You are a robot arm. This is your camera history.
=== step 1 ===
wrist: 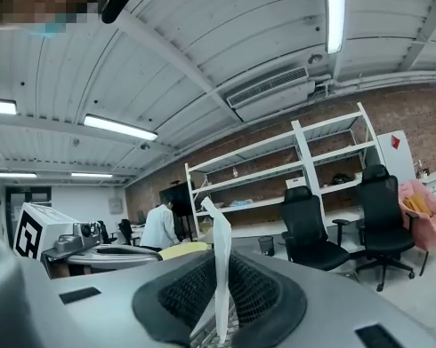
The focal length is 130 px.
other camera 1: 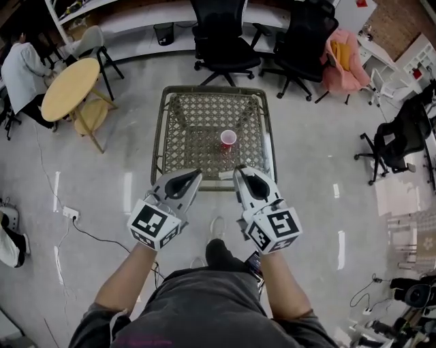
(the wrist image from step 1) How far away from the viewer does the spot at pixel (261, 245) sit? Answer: Around 6 ft
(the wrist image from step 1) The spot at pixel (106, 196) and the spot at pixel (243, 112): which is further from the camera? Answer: The spot at pixel (106, 196)
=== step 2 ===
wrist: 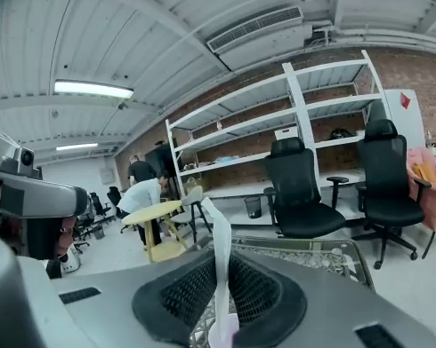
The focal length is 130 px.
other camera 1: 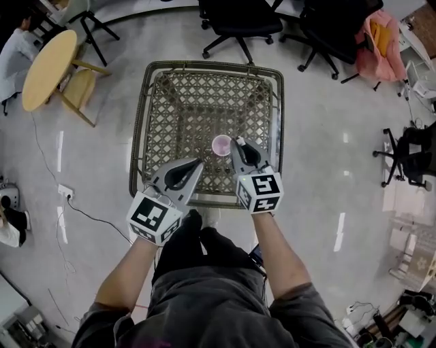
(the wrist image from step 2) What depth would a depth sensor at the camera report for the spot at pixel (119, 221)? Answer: Around 12 ft
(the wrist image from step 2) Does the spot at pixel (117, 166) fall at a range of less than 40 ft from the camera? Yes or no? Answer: Yes
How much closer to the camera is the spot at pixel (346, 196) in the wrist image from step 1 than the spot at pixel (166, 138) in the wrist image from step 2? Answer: 5 ft
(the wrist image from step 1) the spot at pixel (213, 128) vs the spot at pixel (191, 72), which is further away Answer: The spot at pixel (213, 128)
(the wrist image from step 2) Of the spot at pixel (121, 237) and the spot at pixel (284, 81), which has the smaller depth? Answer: The spot at pixel (284, 81)
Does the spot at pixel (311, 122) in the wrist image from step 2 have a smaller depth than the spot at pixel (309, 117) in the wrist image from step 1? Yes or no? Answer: Yes
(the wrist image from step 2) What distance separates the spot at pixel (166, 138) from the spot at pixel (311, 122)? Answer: Around 10 ft
